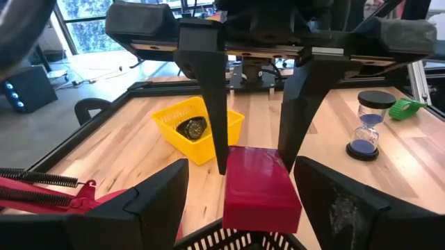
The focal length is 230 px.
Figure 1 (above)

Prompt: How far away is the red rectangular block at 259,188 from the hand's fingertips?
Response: Approximately 0.5 in.

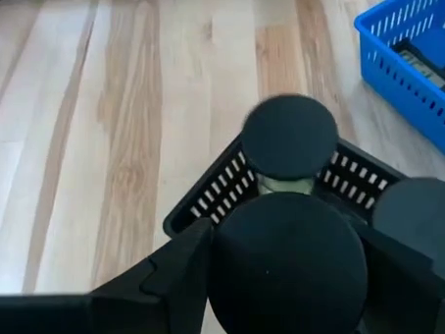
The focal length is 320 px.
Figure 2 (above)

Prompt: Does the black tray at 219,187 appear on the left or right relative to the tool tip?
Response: Left.

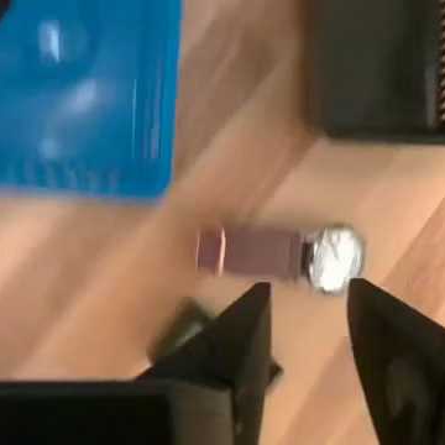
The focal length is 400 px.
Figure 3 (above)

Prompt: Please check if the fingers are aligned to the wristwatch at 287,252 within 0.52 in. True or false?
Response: False.

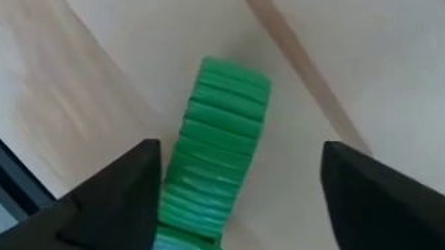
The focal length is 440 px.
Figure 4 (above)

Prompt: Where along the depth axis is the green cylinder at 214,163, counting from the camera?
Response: Approximately 4.4 in.

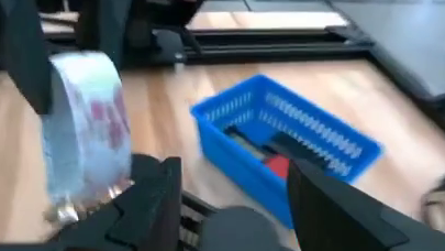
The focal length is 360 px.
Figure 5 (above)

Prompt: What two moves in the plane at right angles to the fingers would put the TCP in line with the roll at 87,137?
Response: Left by 2.0 in / up by 0.2 in.

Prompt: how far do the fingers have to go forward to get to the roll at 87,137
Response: Approximately 0.7 in.

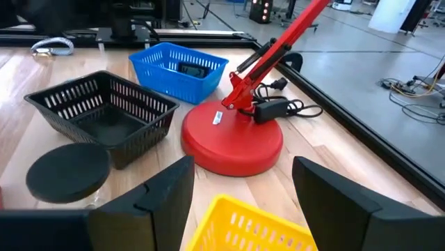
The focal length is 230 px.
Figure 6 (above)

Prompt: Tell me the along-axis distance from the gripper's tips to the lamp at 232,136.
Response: Approximately 7.3 in.

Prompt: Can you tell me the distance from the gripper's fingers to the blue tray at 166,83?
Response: Approximately 12.6 in.

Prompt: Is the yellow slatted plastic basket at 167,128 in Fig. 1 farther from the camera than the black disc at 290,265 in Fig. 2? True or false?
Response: True.

